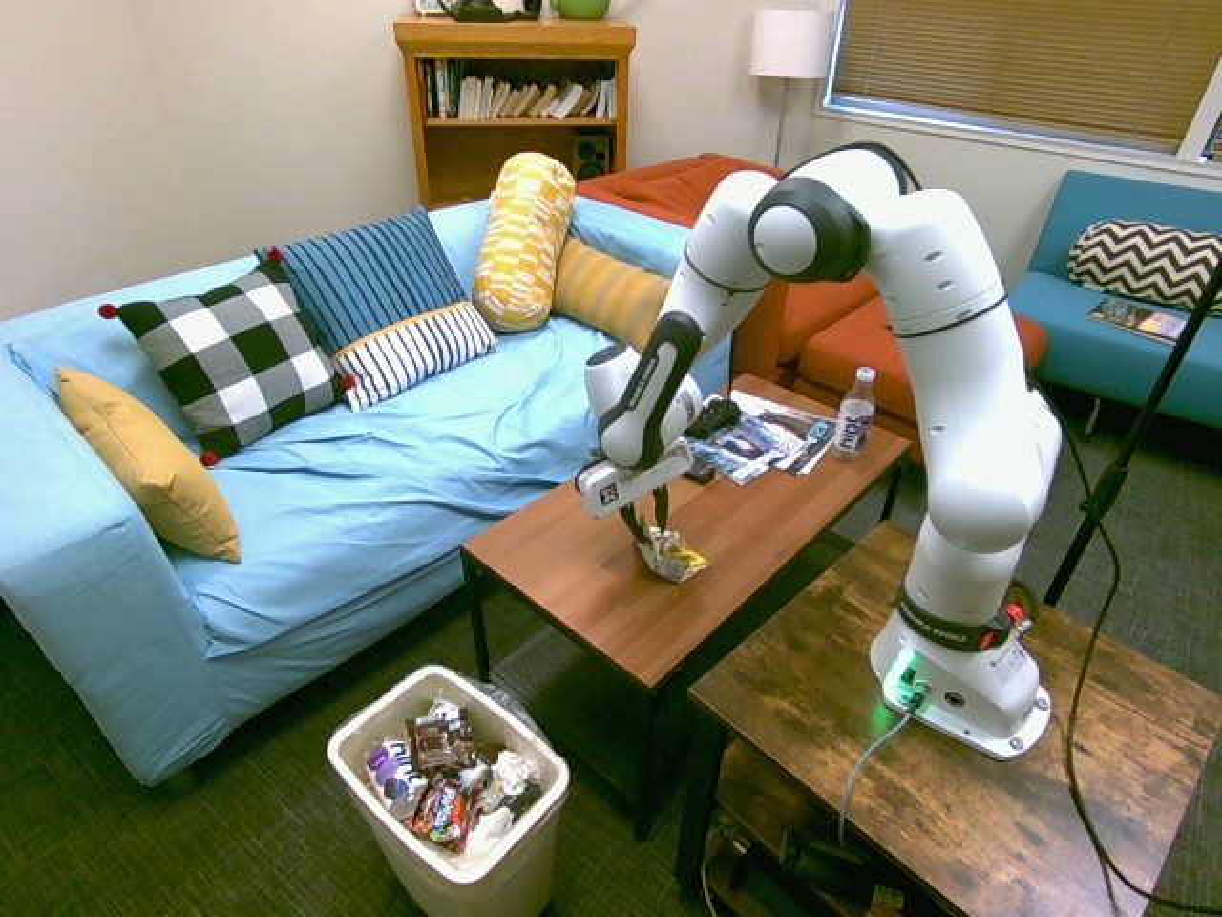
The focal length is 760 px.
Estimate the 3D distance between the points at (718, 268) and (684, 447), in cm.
41.0
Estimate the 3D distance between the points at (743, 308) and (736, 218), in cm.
11.7
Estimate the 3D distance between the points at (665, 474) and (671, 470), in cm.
1.2
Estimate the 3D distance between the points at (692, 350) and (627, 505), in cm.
38.1
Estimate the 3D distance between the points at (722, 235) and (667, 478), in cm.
48.2
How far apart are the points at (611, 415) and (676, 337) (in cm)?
15.9
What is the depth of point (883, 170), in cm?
77.1
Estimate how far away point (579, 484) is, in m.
1.183
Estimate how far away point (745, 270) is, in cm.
87.3
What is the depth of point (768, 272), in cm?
88.3
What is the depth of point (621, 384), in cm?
110.7
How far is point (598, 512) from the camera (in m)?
1.203
